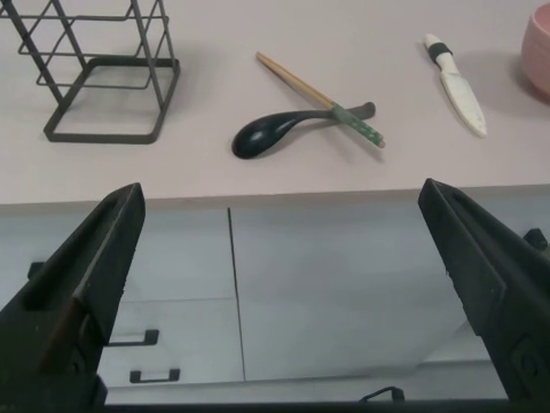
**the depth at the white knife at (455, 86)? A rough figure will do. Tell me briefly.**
Maybe 44 cm.

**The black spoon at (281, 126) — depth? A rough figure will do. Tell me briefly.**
34 cm.

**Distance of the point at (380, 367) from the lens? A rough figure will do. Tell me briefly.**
Around 84 cm.

